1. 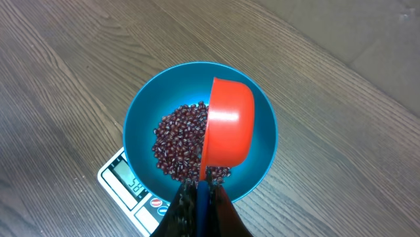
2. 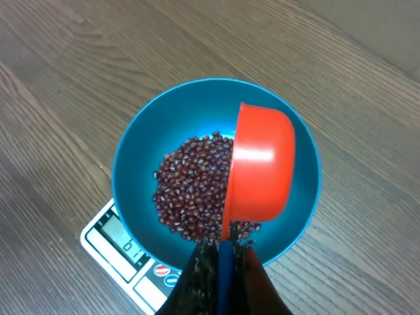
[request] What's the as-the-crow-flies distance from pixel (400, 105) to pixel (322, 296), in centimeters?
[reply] Roughly 26.3 cm in a straight line.
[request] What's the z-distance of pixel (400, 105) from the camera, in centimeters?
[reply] Maybe 35.5 cm.
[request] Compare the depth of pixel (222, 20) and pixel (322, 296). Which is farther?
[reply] Pixel (222, 20) is further away.
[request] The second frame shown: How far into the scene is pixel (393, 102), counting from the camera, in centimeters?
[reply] Estimated at 35.7 cm.
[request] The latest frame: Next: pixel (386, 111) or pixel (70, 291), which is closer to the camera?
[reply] Pixel (70, 291) is the nearer one.
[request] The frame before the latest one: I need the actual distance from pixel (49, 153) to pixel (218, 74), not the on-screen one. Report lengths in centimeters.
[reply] It comes to 27.9 cm.
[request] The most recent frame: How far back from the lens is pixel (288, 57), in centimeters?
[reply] That's 39.1 cm.
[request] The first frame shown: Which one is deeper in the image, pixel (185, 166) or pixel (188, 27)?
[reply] Pixel (188, 27).
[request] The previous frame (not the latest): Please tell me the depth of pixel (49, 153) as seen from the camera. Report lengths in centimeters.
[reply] The depth is 31.8 cm.
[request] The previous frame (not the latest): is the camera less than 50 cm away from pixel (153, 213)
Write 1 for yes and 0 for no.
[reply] 1
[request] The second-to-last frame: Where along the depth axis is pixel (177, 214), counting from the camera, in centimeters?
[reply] It's 6.4 cm away.
